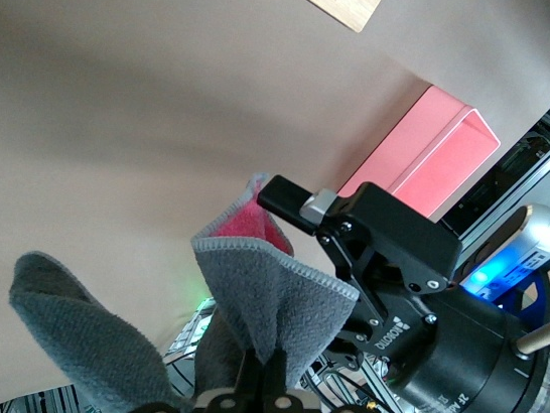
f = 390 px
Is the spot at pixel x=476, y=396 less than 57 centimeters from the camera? yes
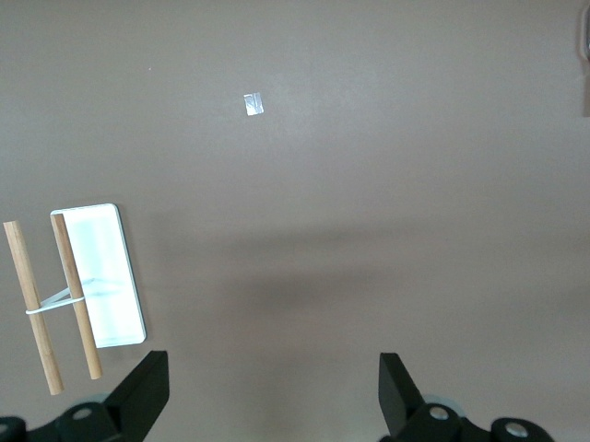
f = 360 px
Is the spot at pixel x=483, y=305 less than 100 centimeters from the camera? yes
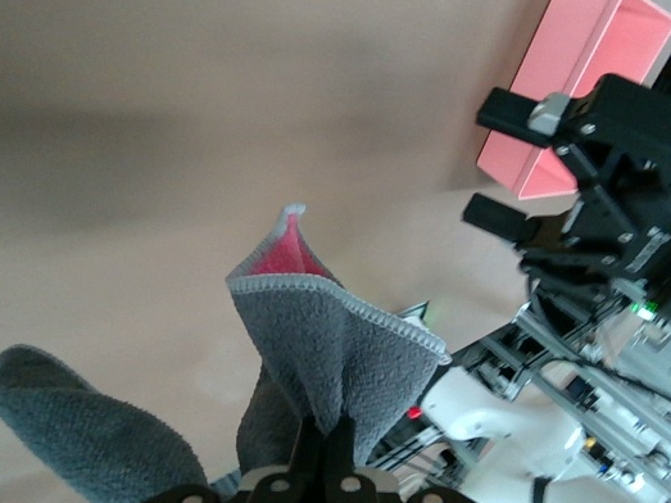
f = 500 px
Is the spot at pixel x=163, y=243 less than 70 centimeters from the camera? yes
